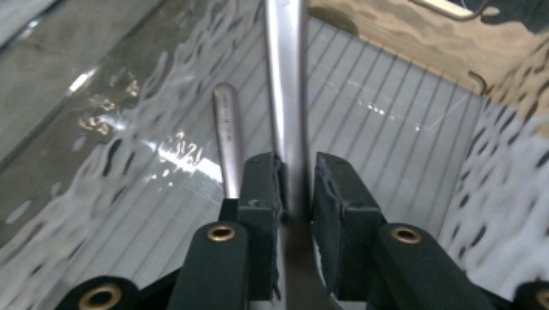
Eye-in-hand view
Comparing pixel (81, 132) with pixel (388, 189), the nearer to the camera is pixel (81, 132).
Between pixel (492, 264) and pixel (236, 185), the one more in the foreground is pixel (492, 264).
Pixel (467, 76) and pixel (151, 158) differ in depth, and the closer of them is pixel (151, 158).
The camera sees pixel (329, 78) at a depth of 205 mm.
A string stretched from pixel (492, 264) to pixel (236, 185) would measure 111 mm.
